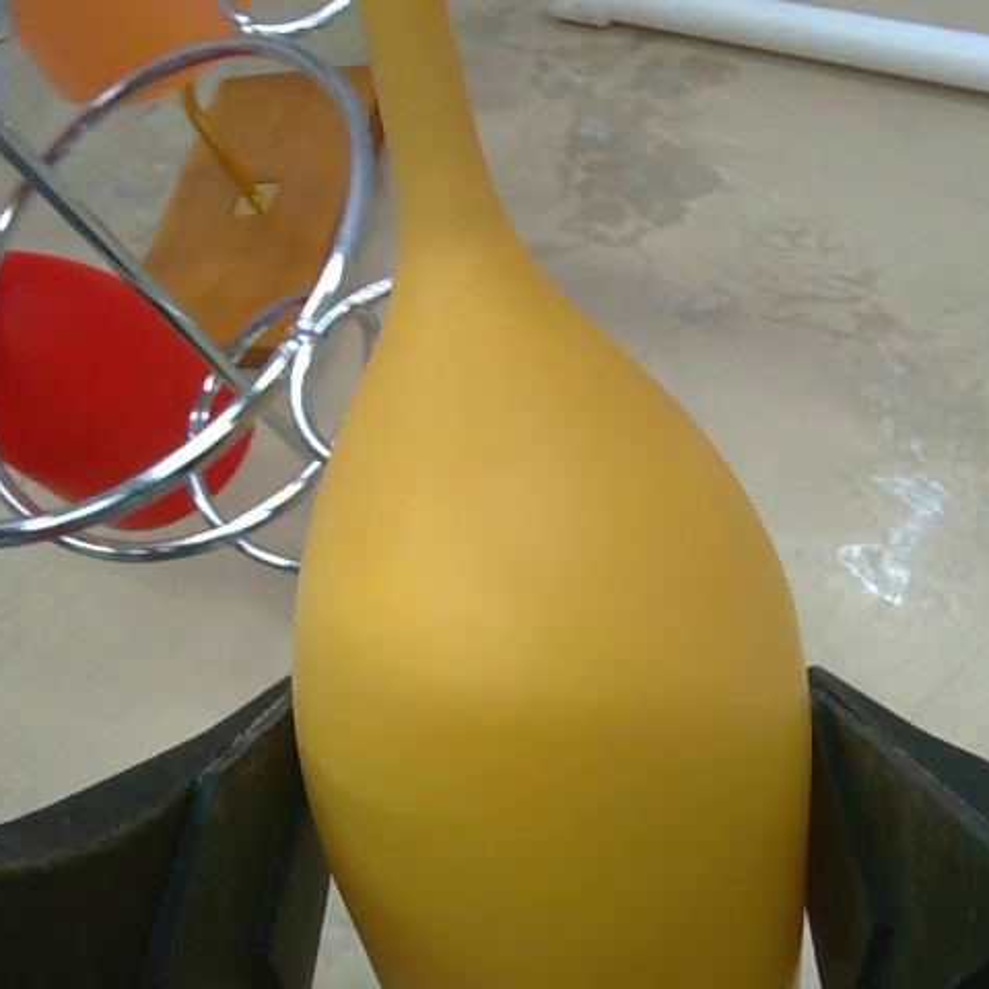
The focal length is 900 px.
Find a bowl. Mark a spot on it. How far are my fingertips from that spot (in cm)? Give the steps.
Where the fingertips would meet: pixel (566, 725), depth ~ 14.6 cm
Bowl: pixel (547, 621), depth ~ 8.8 cm
Forward = object depth - fingertip depth = 8.8 - 14.6 = -5.8 cm
Right of the fingertips ~ -0.1 cm
Down from the fingertips ~ -2.4 cm
Straight-line distance = sqrt(forward**2 + right**2 + down**2) = sqrt((-5.8)**2 + (-0.1)**2 + (-2.4)**2) = 6.3 cm
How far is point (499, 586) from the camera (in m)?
0.09
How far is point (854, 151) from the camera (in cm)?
46.8
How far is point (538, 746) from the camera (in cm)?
8.8
